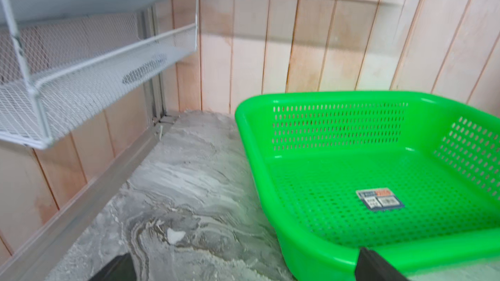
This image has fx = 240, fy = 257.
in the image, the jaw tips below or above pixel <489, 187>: below
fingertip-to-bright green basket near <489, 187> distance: 403 mm
